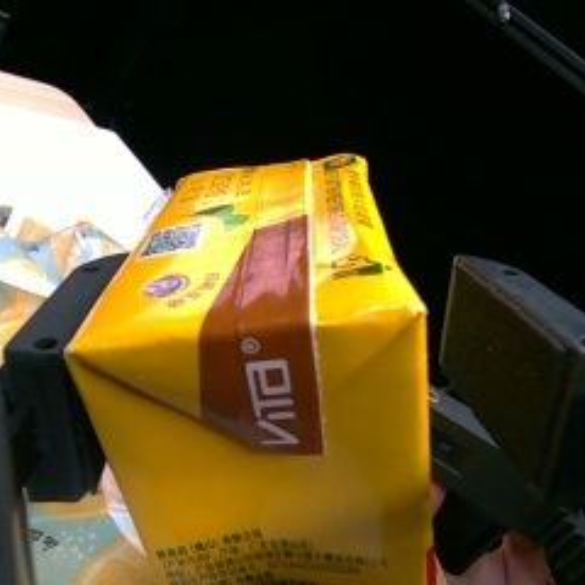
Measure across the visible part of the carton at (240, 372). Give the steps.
Real span ≈ 4.4 cm
Edges: (74, 377), (425, 367)
Span in the image = √((425 - 74)² + (377 - 367)²) = 351 px
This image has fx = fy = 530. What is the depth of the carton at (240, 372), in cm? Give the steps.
Distance = focal length · real span / span in the image = 530 · 4.4 / 351 = 6.6 cm
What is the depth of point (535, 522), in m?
0.14
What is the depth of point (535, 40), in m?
0.88
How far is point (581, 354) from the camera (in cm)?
6.9
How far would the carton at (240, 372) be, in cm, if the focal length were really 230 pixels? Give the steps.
Distance = focal length · real span / span in the image = 230 · 4.4 / 351 = 2.9 cm
